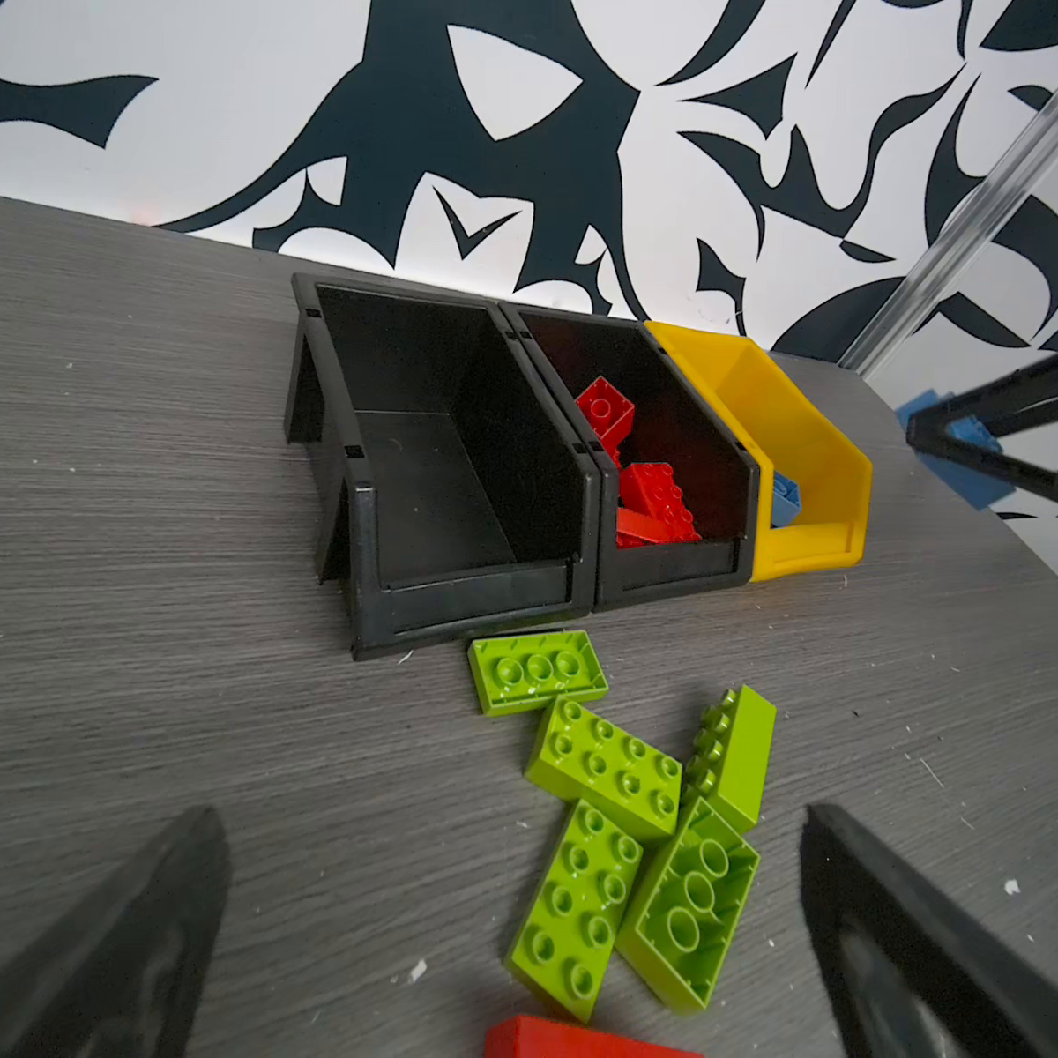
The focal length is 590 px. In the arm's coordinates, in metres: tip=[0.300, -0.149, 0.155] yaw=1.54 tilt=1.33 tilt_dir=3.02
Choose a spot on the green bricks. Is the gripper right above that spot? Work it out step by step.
Green bricks: at (605, 765)
Spot straight below the gripper: (337, 1036)
Error right in the picture ≈ 0.093 m
Error up in the picture ≈ 0.084 m
Picture right, in the arm's axes = (cos(yaw), sin(yaw)) = (cos(1.54), sin(1.54)) = (0.031, 1.000)
Picture up, in the arm's axes = (-sin(yaw), cos(yaw)) = (-1.000, 0.031)
Move = error right * picture right + error up * picture up = 0.093 * (0.031, 1.000) + 0.084 * (-1.000, 0.031) = (-0.081, 0.096) m
New position = tip + move = (0.300, -0.149) + (-0.081, 0.096) = (0.219, -0.053) m
Distance to move = sqrt((-0.081)^2 + 0.096^2) = 0.126 m
Lined up (within 0.02 m)? 0.126 >= 0.02, so no
